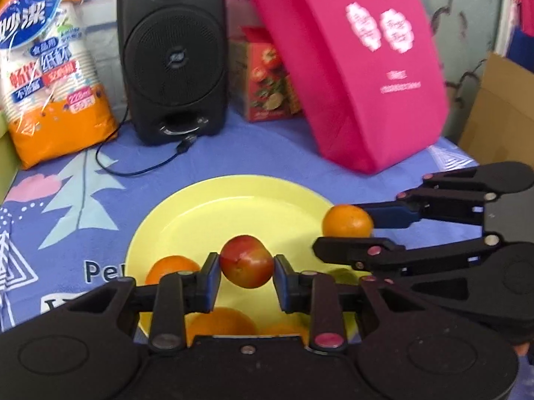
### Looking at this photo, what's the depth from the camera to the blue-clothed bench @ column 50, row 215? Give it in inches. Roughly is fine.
9

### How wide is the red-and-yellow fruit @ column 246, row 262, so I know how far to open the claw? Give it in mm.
25

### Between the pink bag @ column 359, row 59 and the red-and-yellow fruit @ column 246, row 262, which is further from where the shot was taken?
pink bag

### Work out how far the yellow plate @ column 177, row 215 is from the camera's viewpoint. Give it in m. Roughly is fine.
0.24

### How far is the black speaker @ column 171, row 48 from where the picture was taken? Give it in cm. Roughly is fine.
26

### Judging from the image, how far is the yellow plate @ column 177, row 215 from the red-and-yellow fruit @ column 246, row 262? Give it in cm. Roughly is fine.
12

